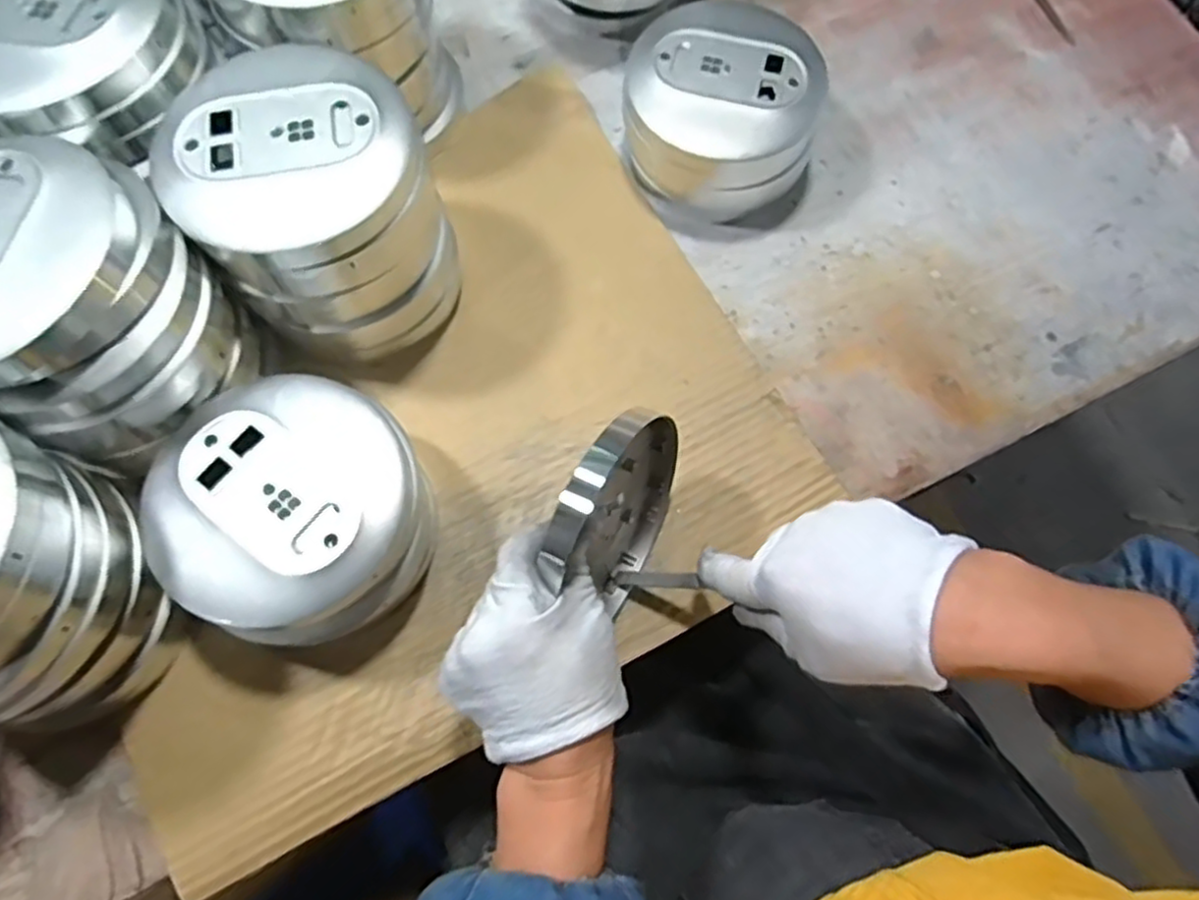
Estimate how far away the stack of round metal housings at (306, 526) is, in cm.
40.5
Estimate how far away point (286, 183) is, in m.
0.365
